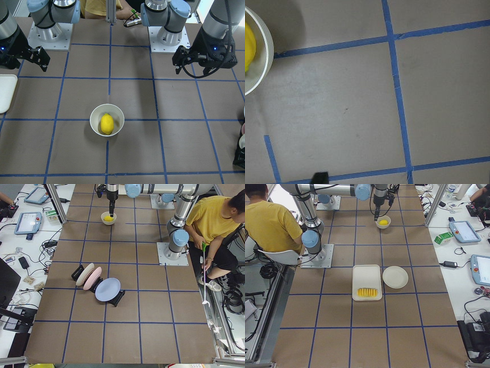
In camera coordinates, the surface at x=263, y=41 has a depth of 44.6 centimetres.
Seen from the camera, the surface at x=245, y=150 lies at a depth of 50.6 centimetres.
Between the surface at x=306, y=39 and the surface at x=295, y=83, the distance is 8.0 centimetres.
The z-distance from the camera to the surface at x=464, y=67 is 42.6 centimetres.
